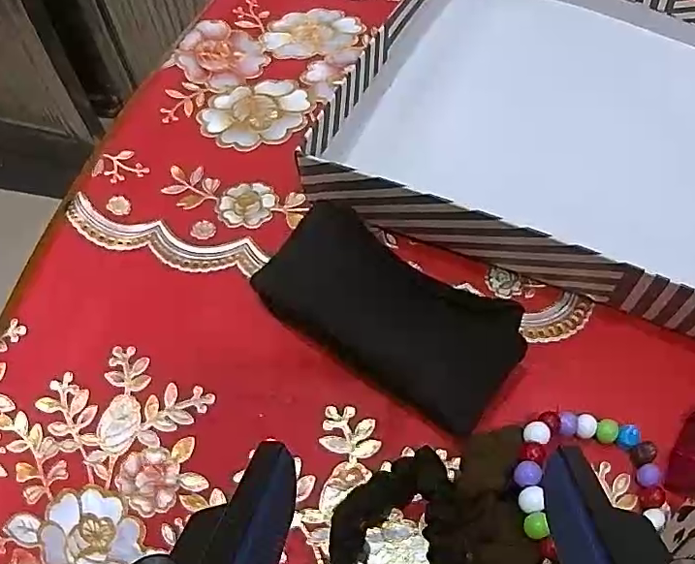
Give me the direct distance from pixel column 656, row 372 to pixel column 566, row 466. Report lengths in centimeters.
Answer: Roughly 15.1 cm in a straight line.
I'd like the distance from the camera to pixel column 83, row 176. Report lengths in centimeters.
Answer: About 29.8 cm.
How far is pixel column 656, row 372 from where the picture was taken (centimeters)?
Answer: Maybe 22.7 cm.
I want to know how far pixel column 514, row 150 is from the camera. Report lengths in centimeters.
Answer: The camera is 29.0 cm from pixel column 514, row 150.
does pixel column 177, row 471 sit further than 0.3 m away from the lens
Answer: nope
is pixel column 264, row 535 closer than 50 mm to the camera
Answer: nope
